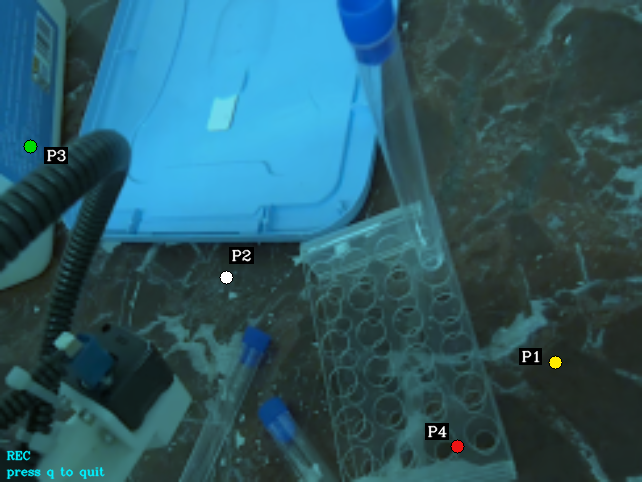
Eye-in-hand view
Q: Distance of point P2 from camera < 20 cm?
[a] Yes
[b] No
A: b
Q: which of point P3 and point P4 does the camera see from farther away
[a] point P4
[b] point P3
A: b
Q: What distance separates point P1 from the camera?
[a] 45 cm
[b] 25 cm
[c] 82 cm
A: b
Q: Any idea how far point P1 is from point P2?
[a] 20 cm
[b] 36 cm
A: a
